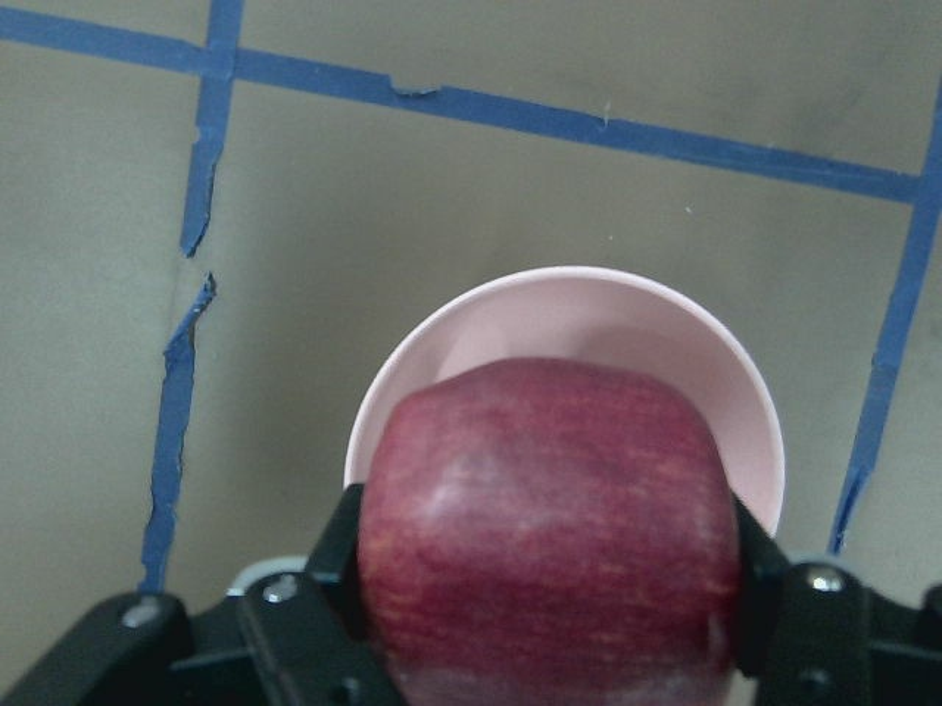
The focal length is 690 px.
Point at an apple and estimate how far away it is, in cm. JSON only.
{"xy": [548, 555], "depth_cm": 11.0}
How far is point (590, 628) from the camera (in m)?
0.109
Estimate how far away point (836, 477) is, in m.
0.250
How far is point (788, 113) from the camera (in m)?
0.231
